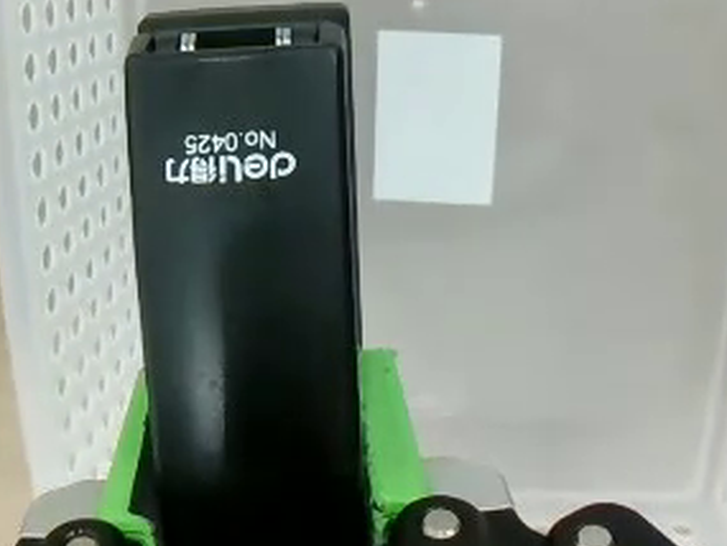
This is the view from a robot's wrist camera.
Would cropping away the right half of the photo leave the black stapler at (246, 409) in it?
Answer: yes
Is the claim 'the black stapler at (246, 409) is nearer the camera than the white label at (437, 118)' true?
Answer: yes
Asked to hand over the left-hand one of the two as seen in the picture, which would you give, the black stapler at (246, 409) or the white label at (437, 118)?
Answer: the black stapler
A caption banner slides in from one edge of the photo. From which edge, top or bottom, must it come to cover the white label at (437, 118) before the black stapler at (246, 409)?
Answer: top
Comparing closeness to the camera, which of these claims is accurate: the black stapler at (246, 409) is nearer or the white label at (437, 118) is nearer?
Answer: the black stapler is nearer
